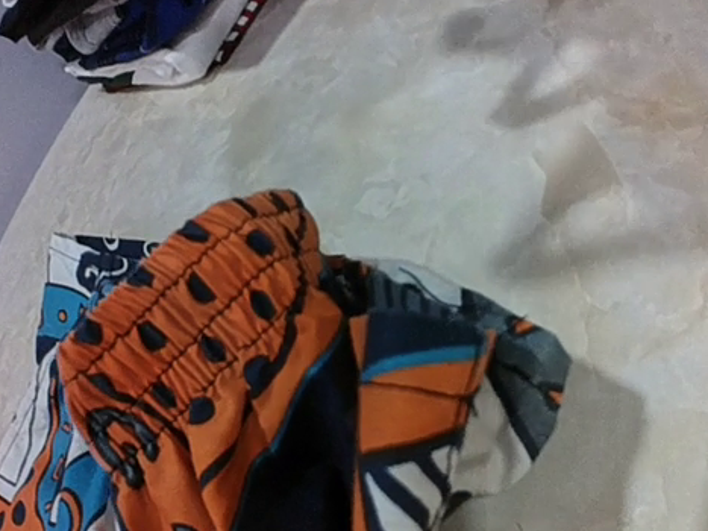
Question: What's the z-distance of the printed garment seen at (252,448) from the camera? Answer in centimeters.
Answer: approximately 9.0 cm

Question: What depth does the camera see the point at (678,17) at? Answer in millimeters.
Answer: approximately 171 mm

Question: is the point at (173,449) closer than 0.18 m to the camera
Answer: yes

